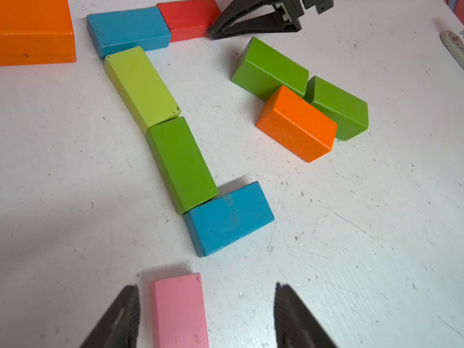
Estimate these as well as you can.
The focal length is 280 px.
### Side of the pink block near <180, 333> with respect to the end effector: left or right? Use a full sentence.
The pink block near <180, 333> lies to the gripper's left.

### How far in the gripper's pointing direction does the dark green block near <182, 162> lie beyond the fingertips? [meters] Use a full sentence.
The remaining forward travel before the fingers are even with the dark green block near <182, 162> is 0.103 m.

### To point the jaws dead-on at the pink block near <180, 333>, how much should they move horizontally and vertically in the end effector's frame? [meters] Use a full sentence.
To center the pink block near <180, 333> on the tool axis, the gripper moves 0.014 m left and 0.069 m down.

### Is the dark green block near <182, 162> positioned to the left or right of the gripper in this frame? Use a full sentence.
The lateral correction needed for the dark green block near <182, 162> is to the left.

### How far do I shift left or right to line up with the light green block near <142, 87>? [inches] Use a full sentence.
The lateral offset of the light green block near <142, 87> from the gripper fingertips is 1.8 in left.

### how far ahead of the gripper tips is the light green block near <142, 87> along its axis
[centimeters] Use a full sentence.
The approach-axis offset between the TCP and the light green block near <142, 87> is 13.6 cm.

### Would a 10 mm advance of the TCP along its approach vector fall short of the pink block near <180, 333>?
yes

